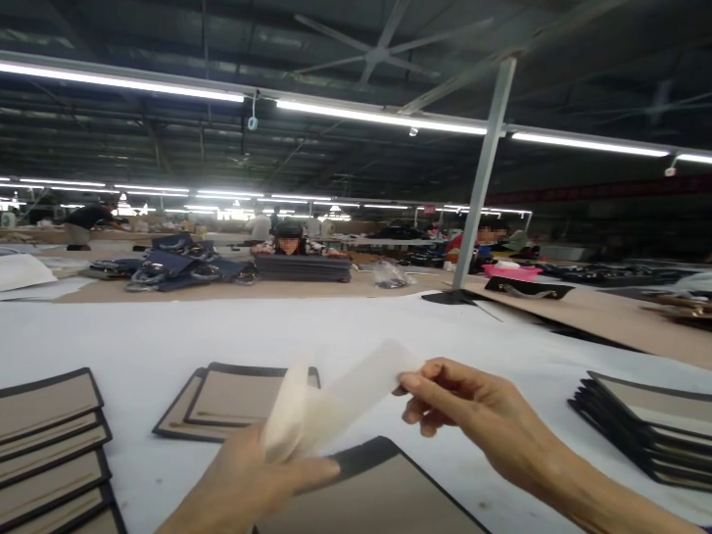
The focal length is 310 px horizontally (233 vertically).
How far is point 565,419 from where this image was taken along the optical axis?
0.52 m

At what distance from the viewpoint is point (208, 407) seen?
37.1 cm

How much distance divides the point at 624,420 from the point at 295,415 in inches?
17.75

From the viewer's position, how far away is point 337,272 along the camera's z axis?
1507 mm

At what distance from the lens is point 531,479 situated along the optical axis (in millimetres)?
212

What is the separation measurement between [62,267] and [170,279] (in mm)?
496

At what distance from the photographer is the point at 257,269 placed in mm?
1376

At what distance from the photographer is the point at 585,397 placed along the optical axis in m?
0.55

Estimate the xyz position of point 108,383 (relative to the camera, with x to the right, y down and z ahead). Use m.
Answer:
(-0.370, 0.237, 0.385)

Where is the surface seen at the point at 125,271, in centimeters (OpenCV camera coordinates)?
(-102.3, 2.5, 117.4)

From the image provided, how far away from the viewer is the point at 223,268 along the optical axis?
1224 mm

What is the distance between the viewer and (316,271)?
57.83 inches

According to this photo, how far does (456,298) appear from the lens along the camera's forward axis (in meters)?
1.20

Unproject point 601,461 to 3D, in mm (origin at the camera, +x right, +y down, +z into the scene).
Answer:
(277, 303, 427)
